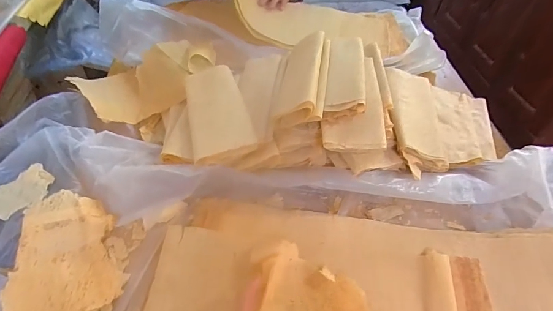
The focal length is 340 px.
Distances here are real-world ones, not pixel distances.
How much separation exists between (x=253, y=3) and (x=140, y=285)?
0.865 m

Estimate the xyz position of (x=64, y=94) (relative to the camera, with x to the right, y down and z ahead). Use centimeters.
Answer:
(-48.5, -14.0, 78.5)

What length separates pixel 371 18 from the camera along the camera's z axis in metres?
1.111

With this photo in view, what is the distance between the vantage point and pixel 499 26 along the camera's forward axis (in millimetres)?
1520

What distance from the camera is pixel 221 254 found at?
597 mm

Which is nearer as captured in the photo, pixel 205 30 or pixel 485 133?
pixel 485 133

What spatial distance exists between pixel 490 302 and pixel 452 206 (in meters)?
0.191

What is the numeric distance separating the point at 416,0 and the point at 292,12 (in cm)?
139.4

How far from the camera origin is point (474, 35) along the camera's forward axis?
1641 mm

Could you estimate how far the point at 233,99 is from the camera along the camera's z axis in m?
0.702

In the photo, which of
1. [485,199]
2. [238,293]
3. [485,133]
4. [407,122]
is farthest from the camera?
[485,133]

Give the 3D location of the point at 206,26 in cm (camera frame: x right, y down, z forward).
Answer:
(-19.7, -36.4, 96.2)

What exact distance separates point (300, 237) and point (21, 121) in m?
0.608

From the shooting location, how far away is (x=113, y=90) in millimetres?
822

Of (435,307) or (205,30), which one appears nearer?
(435,307)

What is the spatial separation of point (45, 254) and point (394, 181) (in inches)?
24.09

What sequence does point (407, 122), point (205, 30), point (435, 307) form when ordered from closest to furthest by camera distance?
point (435, 307) < point (407, 122) < point (205, 30)

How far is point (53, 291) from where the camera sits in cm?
52.0

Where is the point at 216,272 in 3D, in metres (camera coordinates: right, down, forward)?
(-0.101, 0.197, 0.578)

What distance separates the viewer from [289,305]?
54.4cm

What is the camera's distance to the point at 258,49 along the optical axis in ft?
3.239

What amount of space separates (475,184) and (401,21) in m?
0.658
